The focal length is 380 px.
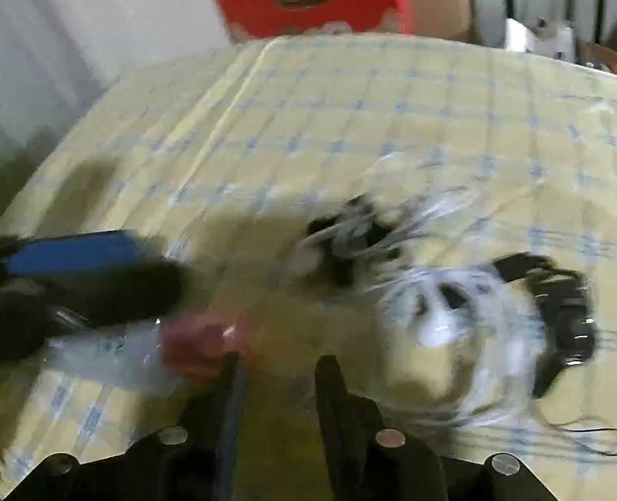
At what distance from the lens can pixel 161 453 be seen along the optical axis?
0.07m

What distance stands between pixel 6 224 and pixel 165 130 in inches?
7.36

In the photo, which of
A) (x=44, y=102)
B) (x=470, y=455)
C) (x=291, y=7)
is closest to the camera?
(x=470, y=455)

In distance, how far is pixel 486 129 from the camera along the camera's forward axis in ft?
0.67

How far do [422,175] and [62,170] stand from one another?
315 millimetres

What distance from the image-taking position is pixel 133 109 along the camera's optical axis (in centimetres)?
33.5

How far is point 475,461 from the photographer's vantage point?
0.11m

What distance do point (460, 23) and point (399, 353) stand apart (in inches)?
25.84

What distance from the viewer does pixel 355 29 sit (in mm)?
557

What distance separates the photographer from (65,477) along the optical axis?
0.06 meters

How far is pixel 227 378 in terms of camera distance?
0.330ft

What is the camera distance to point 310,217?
19.4 centimetres

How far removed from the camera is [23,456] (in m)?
0.14

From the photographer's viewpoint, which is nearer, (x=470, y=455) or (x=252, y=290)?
(x=470, y=455)

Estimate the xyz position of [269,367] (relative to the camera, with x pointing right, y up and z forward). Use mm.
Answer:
(-15, -47, 150)

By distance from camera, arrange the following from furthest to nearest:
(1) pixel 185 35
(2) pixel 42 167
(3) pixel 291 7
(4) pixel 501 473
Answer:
(3) pixel 291 7 > (1) pixel 185 35 > (2) pixel 42 167 > (4) pixel 501 473

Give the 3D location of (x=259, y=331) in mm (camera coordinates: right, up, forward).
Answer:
(-21, -35, 161)

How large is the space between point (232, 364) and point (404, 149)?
15.7 centimetres

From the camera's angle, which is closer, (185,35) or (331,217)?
(331,217)

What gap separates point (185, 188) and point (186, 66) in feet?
0.69

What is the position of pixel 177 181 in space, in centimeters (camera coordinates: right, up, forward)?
(-8.5, 4.6, 24.0)

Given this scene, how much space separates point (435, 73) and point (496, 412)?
0.757 ft

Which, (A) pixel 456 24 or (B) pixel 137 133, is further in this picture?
(A) pixel 456 24
